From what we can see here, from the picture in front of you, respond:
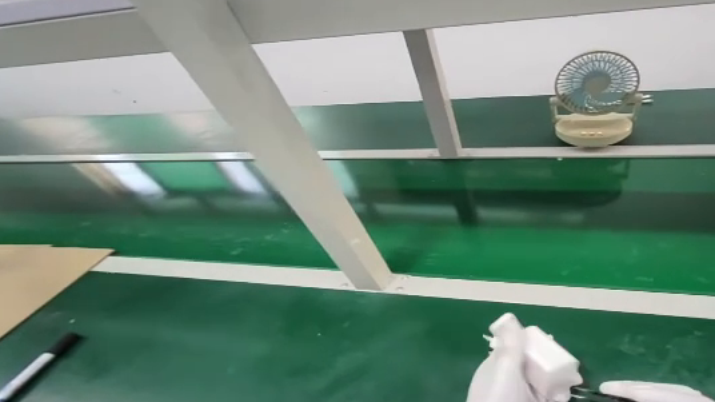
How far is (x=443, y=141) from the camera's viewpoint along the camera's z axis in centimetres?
85.9

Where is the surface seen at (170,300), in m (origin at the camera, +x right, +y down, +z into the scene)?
(-0.269, 0.199, 0.704)

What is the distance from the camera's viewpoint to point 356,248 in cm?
51.7

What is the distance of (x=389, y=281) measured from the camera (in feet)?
1.923

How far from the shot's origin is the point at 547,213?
93.4cm

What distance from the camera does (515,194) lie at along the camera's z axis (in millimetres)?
954

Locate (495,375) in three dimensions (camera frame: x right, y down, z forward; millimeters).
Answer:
(113, 195, 323)

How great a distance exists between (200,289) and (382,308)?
0.289 meters

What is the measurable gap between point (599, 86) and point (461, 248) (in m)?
0.481

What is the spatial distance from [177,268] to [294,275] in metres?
0.244

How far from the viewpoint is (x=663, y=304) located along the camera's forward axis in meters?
0.444

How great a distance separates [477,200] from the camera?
3.177ft

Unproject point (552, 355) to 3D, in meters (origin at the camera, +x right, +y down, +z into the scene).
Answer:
(0.164, 0.176, 0.319)

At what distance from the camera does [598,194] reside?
0.871m

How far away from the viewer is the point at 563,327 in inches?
17.62
